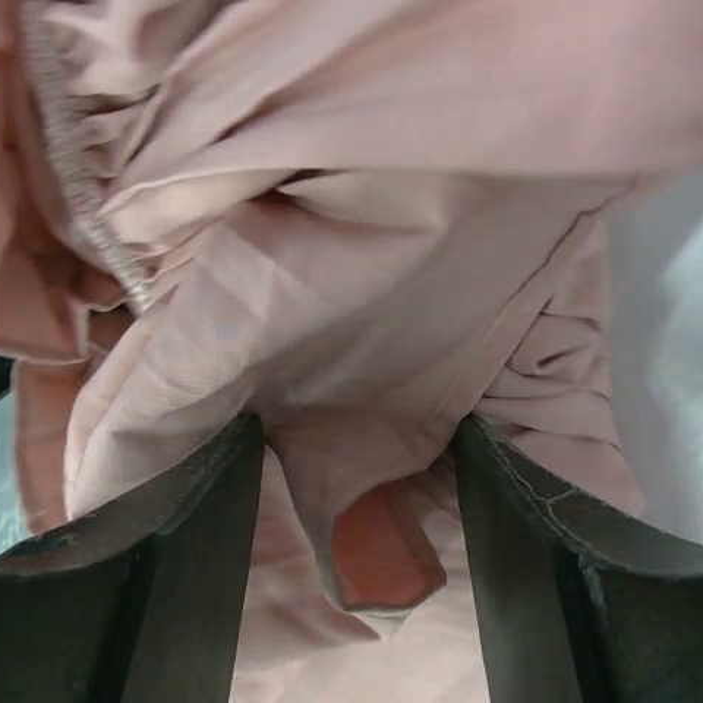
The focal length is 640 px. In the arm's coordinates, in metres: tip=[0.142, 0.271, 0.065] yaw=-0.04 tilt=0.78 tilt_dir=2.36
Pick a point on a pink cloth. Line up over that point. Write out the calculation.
Pink cloth: at (312, 175)
Going straight down, the gripper lands at: (356, 425)
Gap right in the image ≈ -0.010 m
Gap up in the image ≈ 0.057 m
Image right, in the arm's axes = (cos(yaw), sin(yaw)) = (cos(-0.04), sin(-0.04)) = (0.999, -0.040)
Image up, in the arm's axes = (-sin(yaw), cos(yaw)) = (0.040, 0.999)
Move = gap right · image right + gap up · image up = -0.010 · (0.999, -0.040) + 0.057 · (0.040, 0.999) = (-0.008, 0.057) m
New position = tip + move = (0.142, 0.271) + (-0.008, 0.057) = (0.134, 0.328) m
Length of the move = √((-0.008)² + 0.057²) = 0.058 m
Lined up already (within 0.02 m)? 0.058 ≥ 0.02, so no
